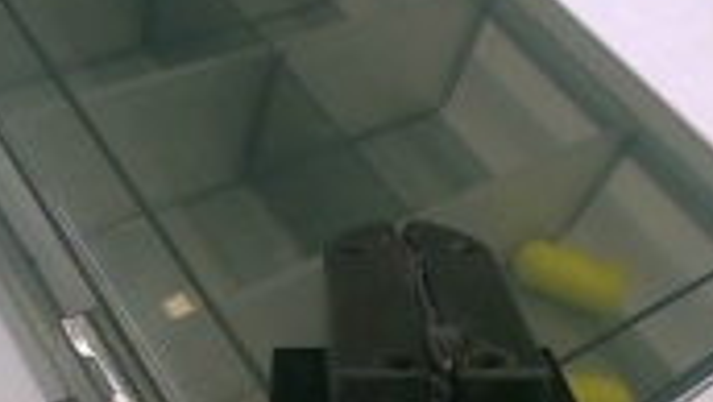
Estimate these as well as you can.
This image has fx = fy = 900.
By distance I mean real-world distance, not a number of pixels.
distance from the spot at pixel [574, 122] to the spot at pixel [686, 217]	3.4 cm
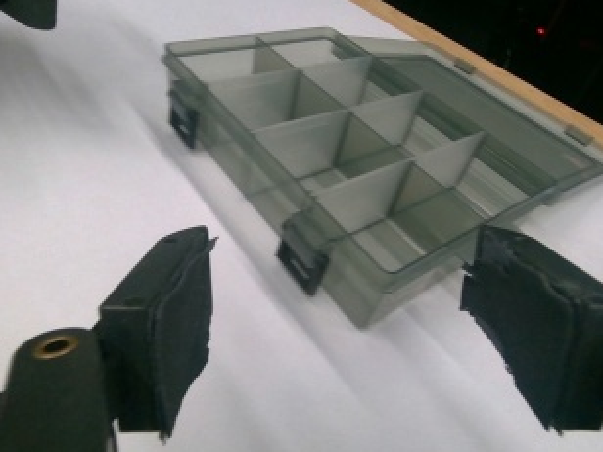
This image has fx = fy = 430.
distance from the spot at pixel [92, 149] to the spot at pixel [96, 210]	5.0 cm
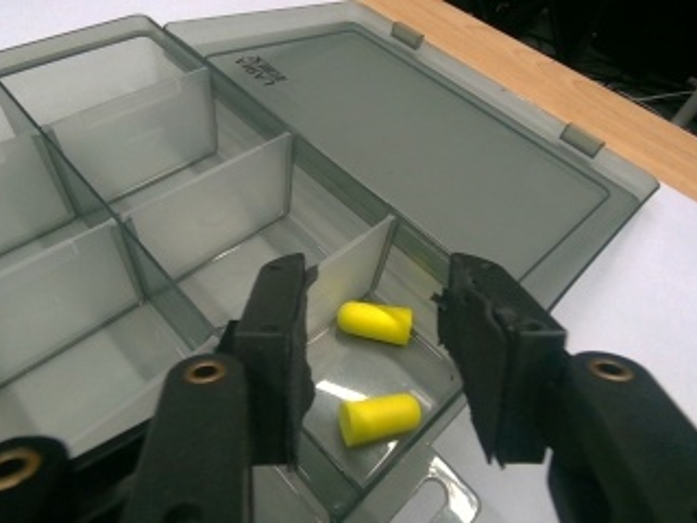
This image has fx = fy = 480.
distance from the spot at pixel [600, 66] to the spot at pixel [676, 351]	183.2 cm
